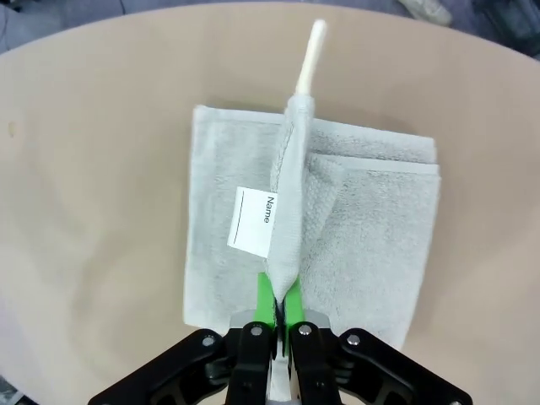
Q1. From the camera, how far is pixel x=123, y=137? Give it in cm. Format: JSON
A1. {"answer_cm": 24}

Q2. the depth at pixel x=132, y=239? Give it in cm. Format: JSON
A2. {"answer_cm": 26}

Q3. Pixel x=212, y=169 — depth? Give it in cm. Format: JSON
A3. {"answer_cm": 23}

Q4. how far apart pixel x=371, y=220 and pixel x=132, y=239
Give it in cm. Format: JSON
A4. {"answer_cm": 20}

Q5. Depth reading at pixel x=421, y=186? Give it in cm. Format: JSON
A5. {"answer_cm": 19}

